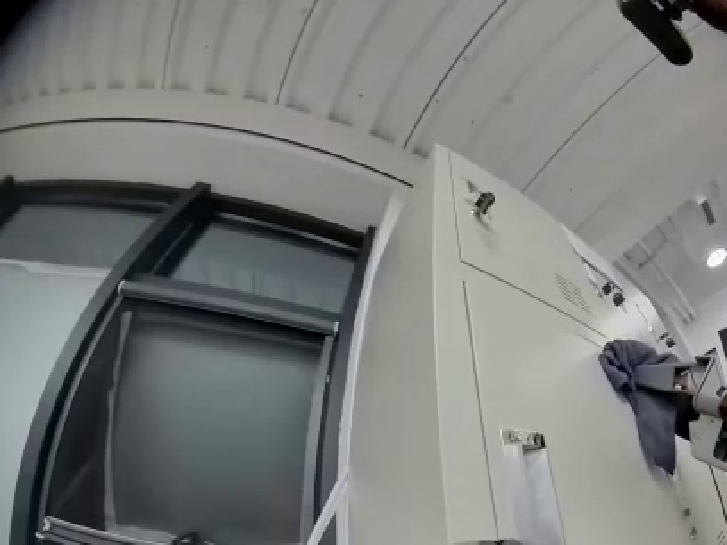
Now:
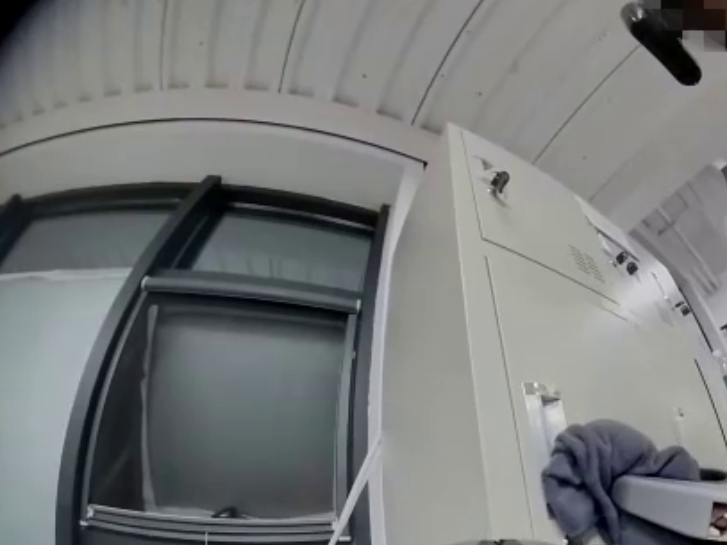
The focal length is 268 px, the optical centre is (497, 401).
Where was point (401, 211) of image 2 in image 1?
[385, 233]
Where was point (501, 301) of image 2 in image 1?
[477, 328]
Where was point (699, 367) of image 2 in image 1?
hidden
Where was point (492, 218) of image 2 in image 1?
[473, 241]
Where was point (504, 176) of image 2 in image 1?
[489, 196]
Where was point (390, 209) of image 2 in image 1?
[375, 231]
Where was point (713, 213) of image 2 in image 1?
[692, 247]
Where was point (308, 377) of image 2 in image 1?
[279, 400]
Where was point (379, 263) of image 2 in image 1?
[361, 285]
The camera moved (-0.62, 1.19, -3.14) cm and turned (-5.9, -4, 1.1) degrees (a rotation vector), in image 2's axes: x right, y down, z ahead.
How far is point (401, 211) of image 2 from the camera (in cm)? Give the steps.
Match in image 1: (385, 233)
Lens distortion: too large to triangulate
Depth by eye: about 94.8 cm
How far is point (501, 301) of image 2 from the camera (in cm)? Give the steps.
Match in image 1: (477, 328)
Lens distortion: small
Without the rotation = (477, 328) rotated by (5.9, 4, -1.1) degrees = (494, 298)
Shift in x = 494 - 501 = -7 px, too small to triangulate
Depth by eye: about 24.7 cm
